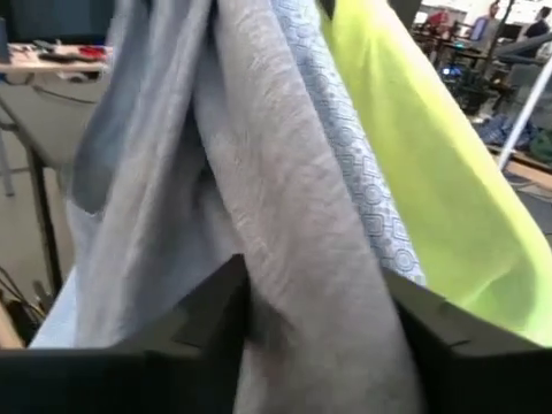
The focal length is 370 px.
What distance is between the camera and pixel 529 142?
1.98m

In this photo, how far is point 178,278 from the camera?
120 millimetres

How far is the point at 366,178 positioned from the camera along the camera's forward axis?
105mm

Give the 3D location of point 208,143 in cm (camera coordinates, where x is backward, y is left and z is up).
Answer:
(-10.7, 1.9, 1.8)

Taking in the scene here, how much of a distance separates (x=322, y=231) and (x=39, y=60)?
2.58 metres

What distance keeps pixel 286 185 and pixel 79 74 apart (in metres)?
2.49

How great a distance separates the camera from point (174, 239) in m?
0.12

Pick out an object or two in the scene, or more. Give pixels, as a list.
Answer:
- neon-yellow T-shirt [442,197]

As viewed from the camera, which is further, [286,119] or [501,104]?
[501,104]

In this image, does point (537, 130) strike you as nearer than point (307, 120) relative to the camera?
No

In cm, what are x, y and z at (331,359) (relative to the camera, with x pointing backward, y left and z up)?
(-7.3, -1.1, -3.0)

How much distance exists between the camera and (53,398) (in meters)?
0.04

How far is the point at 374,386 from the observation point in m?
0.07

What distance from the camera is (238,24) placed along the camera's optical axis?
0.328ft

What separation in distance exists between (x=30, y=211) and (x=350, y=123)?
2500 millimetres

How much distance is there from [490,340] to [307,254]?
0.04m

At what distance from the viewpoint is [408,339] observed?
7.2 centimetres

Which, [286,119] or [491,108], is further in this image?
[491,108]
